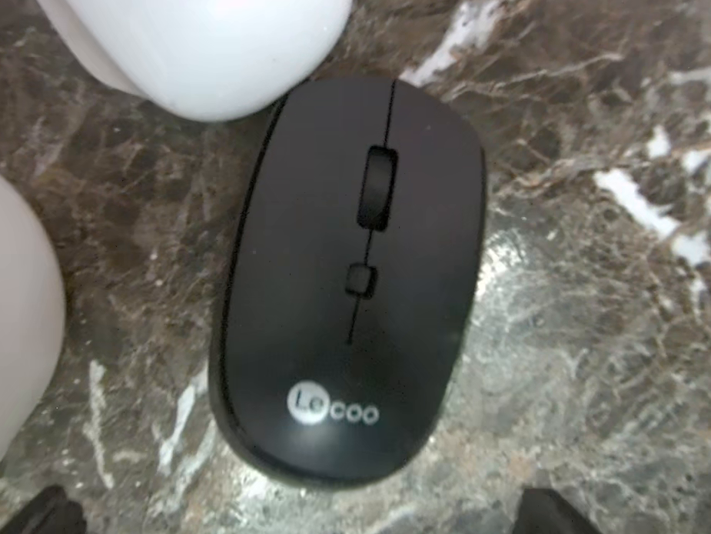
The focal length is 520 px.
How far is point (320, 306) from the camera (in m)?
0.111
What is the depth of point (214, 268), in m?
0.137
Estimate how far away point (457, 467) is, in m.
0.150
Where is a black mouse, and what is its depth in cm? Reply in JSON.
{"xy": [357, 247], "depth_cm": 11.1}
